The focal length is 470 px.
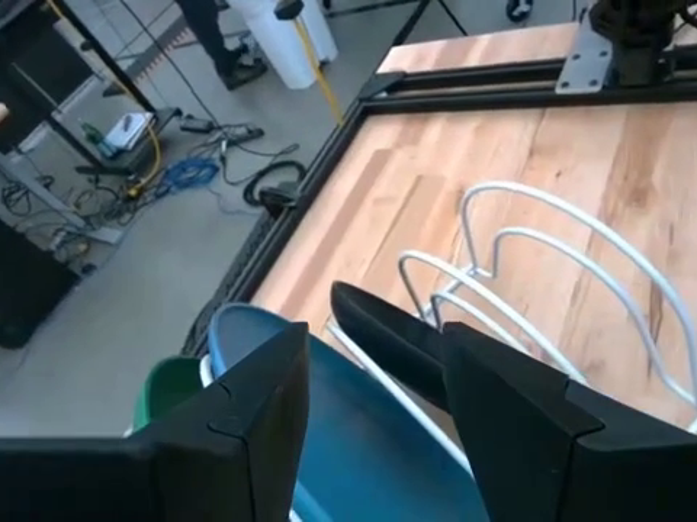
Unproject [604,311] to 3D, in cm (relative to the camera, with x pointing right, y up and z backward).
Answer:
(23.1, -4.5, -42.9)

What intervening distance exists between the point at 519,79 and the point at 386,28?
2.607 m

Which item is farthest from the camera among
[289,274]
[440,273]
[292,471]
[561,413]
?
[289,274]

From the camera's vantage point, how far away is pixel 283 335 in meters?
0.095

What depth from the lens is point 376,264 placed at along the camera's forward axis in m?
0.575

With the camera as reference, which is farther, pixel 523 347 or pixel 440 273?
pixel 440 273

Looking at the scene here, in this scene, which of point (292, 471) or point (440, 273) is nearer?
point (292, 471)

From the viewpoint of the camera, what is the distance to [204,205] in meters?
2.502

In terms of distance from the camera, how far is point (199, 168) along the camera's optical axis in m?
2.733

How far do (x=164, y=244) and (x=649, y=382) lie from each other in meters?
2.367

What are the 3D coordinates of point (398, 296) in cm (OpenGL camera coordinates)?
(5.6, -4.0, -53.2)

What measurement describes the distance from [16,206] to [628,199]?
3026mm

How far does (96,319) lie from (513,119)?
2215mm

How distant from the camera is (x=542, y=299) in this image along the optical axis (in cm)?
46.0

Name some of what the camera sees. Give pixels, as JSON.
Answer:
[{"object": "blue plate", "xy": [360, 421]}]

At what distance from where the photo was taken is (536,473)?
2.65 inches

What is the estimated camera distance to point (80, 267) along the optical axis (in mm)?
2607

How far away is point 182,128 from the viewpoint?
123.70 inches
